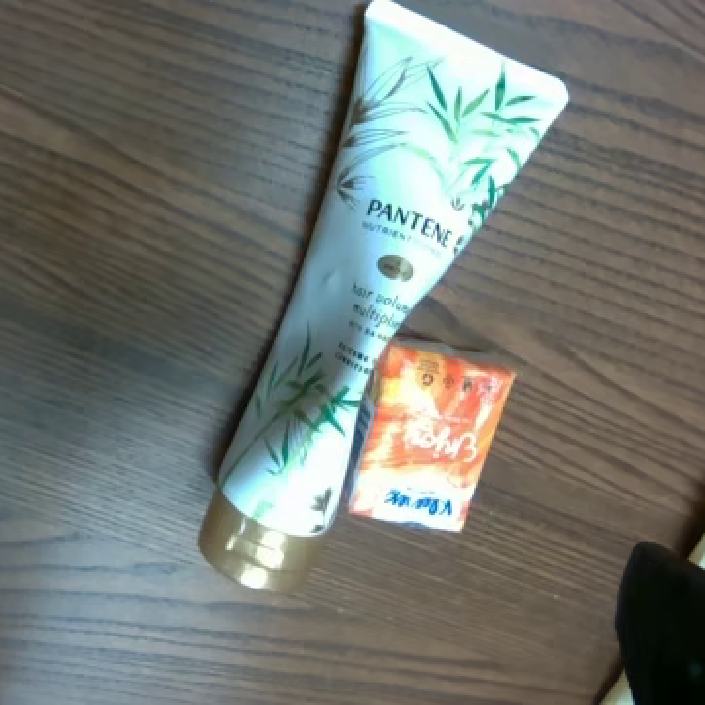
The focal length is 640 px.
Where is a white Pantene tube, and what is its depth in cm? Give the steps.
Location: (453, 110)
Edges: (227, 572), (473, 42)
Apparent size = √((473 − 227)² + (572 − 42)²) = 584 px
True size ≈ 20.8 cm
Depth = focal length × true size / apparent size = 640 × 20.8 / 584 = 22.8 cm
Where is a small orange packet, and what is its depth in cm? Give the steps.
Location: (431, 412)
Edges: (393, 522), (454, 348)
Apparent size = √((454 − 393)² + (522 − 348)²) = 184 px
True size ≈ 7.6 cm
Depth = focal length × true size / apparent size = 640 × 7.6 / 184 = 26.4 cm
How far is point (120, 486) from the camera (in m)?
0.278
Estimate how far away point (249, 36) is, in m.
0.226
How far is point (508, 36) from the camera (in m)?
0.235
